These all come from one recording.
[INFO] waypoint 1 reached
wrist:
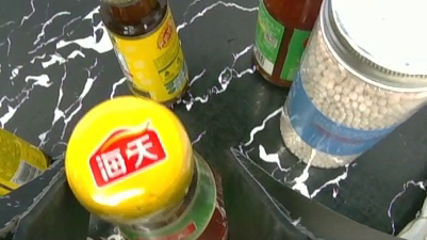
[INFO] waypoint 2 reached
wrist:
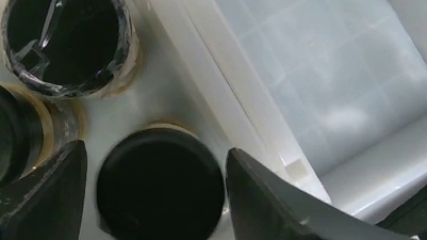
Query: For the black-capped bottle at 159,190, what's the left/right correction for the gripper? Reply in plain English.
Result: About 0.002 m to the right, I think.
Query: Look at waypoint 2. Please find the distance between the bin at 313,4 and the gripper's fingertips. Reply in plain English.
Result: I estimate 0.140 m.
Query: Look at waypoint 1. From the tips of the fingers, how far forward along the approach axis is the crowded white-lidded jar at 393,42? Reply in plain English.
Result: That'd be 0.030 m.
